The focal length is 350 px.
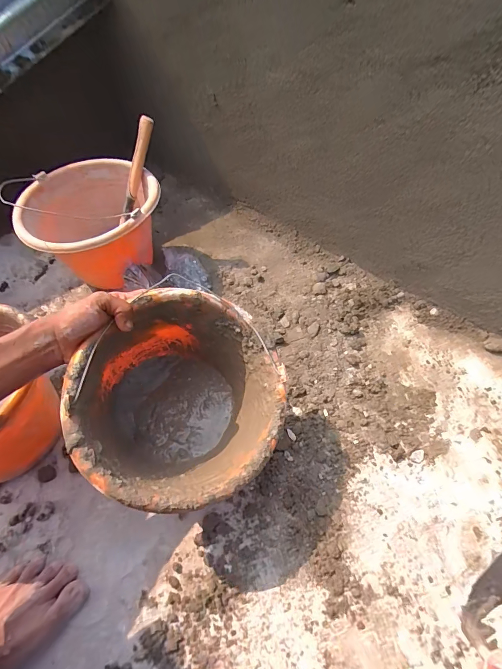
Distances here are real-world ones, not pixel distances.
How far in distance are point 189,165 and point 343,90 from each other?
0.436m

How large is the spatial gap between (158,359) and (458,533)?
495 millimetres

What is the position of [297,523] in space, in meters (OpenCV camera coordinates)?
(0.064, 0.256, 0.481)

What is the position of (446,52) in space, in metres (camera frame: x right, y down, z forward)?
(0.243, -0.351, 0.419)

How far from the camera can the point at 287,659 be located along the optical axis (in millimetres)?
414

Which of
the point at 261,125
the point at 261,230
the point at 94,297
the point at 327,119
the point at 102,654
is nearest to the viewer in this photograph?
the point at 94,297

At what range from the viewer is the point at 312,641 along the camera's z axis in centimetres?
42.1

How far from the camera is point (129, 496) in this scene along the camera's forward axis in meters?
0.354

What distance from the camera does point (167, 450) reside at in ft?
1.644

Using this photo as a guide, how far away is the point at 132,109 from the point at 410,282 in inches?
33.12

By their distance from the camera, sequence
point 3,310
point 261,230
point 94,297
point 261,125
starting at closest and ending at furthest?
1. point 94,297
2. point 3,310
3. point 261,125
4. point 261,230

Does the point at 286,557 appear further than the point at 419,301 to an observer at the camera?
No

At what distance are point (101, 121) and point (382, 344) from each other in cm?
89.1

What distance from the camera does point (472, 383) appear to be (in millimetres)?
604

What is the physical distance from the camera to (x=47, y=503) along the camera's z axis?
50.2 centimetres

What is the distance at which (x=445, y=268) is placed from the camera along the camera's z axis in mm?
623

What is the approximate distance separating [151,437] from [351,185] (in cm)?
54.5

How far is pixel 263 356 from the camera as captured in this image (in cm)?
46.6

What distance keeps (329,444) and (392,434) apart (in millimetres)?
103

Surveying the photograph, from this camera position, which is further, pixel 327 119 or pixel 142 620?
pixel 327 119

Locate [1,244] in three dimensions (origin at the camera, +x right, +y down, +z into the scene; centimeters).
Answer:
(-58.8, -21.3, 81.3)

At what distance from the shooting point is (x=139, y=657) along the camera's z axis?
0.416m

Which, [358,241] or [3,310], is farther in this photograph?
[358,241]
